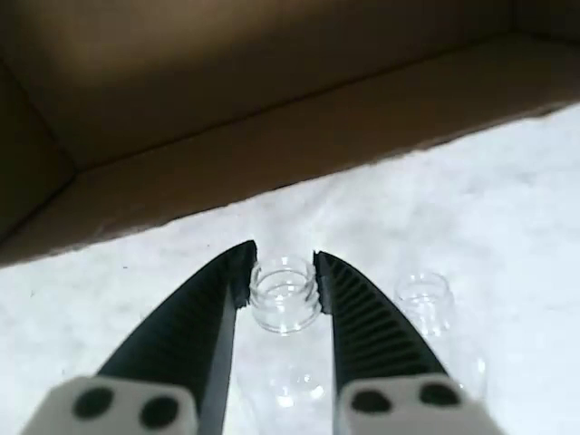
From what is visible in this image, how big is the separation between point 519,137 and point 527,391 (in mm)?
137

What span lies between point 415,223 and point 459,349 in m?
0.073

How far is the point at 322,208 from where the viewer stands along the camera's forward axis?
0.163 metres

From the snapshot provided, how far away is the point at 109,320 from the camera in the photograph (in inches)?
7.22

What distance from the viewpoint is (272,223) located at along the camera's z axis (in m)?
0.166

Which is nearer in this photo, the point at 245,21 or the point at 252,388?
the point at 245,21

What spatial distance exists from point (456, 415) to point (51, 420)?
0.073m

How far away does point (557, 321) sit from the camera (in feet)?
0.627

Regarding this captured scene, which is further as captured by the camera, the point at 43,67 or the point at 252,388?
the point at 252,388

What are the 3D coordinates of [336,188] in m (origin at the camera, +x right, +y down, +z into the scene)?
(0.015, -0.011, 0.160)

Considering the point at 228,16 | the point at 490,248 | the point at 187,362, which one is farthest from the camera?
the point at 490,248

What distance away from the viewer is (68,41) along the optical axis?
0.138 meters

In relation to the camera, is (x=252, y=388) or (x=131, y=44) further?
(x=252, y=388)

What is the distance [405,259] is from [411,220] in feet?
0.061

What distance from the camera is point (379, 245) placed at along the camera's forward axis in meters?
0.171

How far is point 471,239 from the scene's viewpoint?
171 mm

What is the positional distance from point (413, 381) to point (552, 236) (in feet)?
0.403

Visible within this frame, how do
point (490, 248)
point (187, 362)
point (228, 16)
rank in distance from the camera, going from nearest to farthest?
point (187, 362) → point (228, 16) → point (490, 248)

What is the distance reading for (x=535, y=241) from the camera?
0.173m

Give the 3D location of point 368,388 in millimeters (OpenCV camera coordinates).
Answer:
(14, 35, 83)

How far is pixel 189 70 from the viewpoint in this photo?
5.71 inches

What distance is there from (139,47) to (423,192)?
0.116 meters

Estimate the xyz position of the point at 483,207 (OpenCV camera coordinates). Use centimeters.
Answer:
(7.4, -0.4, 16.5)
